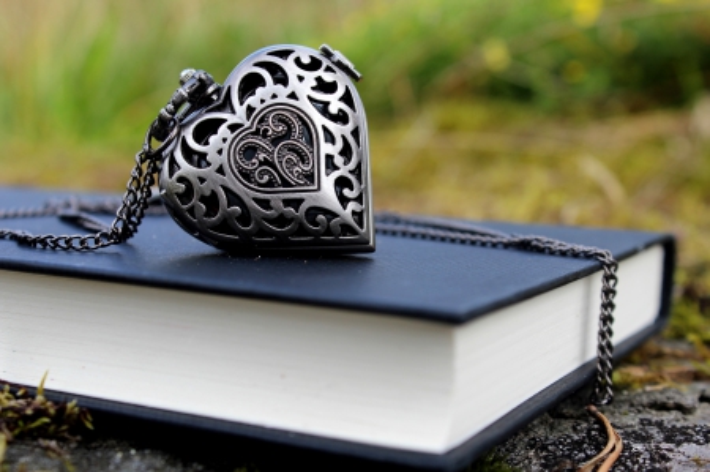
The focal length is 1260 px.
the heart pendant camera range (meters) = 0.214
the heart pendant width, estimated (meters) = 0.039
